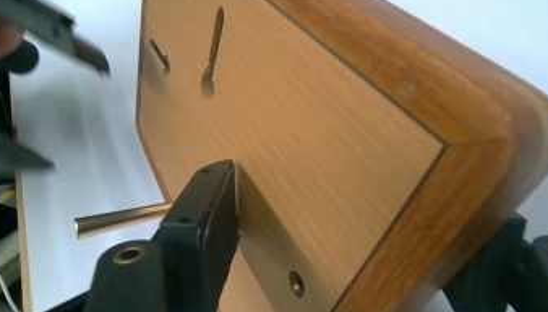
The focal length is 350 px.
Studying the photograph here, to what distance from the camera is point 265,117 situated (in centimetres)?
8.4

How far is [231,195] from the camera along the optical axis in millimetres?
92

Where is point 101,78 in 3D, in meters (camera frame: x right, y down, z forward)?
(-0.133, -0.060, 0.280)

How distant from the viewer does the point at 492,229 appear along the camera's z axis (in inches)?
2.42

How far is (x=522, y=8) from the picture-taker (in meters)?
0.160

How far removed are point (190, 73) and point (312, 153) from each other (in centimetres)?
7.0

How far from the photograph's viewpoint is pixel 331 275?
0.233 feet

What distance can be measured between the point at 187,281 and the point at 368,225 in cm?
3.7

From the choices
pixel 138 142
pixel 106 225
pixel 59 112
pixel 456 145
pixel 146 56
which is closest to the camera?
pixel 456 145

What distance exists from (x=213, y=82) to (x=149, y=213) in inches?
2.39

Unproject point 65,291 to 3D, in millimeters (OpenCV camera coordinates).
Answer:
(-111, 72, 192)

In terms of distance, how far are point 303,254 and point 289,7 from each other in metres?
0.053

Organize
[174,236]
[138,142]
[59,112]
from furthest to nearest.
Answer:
1. [59,112]
2. [138,142]
3. [174,236]

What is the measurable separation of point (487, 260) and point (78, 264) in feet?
0.662

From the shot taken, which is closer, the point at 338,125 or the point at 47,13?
the point at 338,125

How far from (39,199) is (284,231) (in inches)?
8.73

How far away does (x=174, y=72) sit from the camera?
14.3 cm

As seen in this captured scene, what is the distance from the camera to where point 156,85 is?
0.556ft

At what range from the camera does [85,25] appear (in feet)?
1.098

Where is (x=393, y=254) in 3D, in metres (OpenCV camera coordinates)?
(0.021, 0.017, 0.060)

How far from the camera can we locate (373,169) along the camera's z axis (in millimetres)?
60

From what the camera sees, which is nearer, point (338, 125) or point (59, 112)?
point (338, 125)
